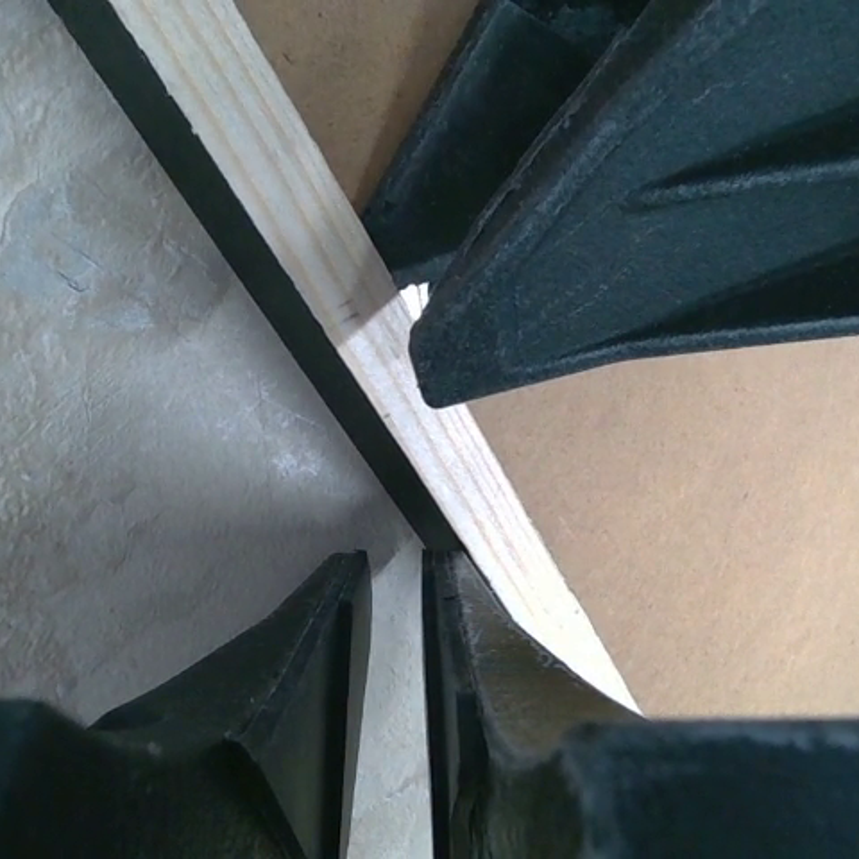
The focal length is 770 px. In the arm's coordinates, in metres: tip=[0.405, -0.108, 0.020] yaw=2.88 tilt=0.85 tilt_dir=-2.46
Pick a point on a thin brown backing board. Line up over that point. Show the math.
Thin brown backing board: at (775, 491)
Going straight down, the gripper lands at: (375, 554)
Error right in the image: about 0.131 m
Error up in the image: about -0.003 m
Image right, in the arm's axes = (cos(yaw), sin(yaw)) = (cos(2.88), sin(2.88)) = (-0.966, 0.259)
Image up, in the arm's axes = (-sin(yaw), cos(yaw)) = (-0.259, -0.966)
Move = error right * image right + error up * image up = 0.131 * (-0.966, 0.259) + (-0.003) * (-0.259, -0.966) = (-0.126, 0.037) m
New position = tip + move = (0.405, -0.108) + (-0.126, 0.037) = (0.279, -0.071) m
Distance to move = sqrt((-0.126)^2 + 0.037^2) = 0.131 m
Lined up to begin with (within 0.02 m)? 0.131 >= 0.02, so no
